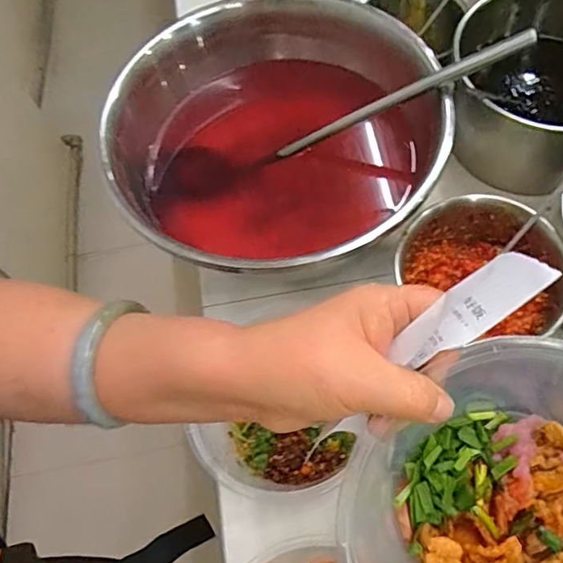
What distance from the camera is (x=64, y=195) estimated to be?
175.8 centimetres

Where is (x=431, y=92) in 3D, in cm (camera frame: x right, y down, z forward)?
(15.6, -19.2, 54.1)

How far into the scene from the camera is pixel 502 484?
0.29 meters

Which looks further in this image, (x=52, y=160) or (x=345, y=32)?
(x=52, y=160)

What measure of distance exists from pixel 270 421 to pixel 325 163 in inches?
15.81

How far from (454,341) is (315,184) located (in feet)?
1.28

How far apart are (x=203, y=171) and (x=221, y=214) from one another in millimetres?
58

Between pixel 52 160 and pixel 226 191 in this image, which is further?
pixel 52 160

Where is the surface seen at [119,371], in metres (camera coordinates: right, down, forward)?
(-0.081, 0.046, 0.275)

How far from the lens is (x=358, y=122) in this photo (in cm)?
57.6

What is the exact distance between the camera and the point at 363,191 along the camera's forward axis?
607 millimetres

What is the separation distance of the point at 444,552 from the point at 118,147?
541mm

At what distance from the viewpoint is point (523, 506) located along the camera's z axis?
0.939 feet

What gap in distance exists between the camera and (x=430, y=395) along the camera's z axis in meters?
0.23

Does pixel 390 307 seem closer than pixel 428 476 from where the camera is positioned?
Yes

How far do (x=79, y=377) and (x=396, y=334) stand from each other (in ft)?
0.54

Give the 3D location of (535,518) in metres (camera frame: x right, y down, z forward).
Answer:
(0.148, 0.138, 0.285)

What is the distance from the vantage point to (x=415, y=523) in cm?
29.5

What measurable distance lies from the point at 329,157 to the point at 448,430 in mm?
373

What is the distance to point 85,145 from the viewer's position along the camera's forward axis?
1727mm

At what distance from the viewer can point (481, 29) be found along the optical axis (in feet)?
2.04

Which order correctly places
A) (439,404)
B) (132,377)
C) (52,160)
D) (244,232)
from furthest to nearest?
1. (52,160)
2. (244,232)
3. (132,377)
4. (439,404)

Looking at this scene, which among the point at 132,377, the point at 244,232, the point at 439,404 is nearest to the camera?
the point at 439,404
